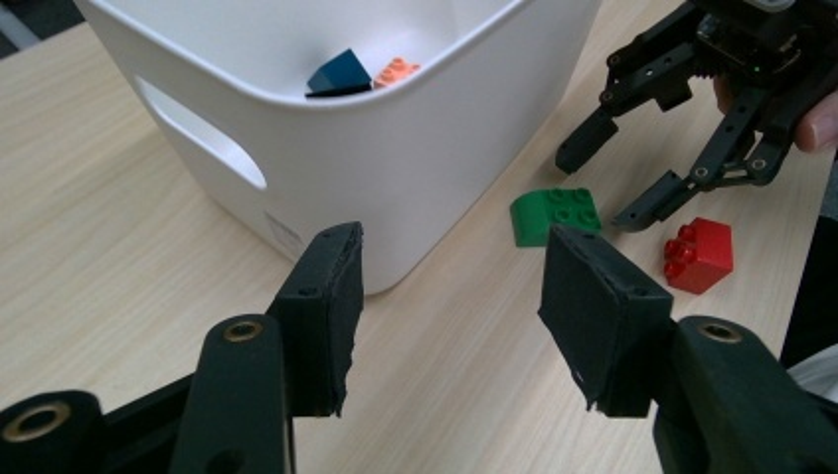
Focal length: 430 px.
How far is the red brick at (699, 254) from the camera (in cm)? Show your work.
Actual size ≈ 4.4 cm
Edge pixels: (696, 293), (702, 218)
Apparent size = sqrt((702 - 696)^2 + (293 - 218)^2) = 75 px
Distance = focal length * actual size / apparent size = 430 * 4.4 / 75 = 25.2 cm
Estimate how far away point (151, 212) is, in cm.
27.8
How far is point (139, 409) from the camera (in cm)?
6.2
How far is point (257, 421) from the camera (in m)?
0.051
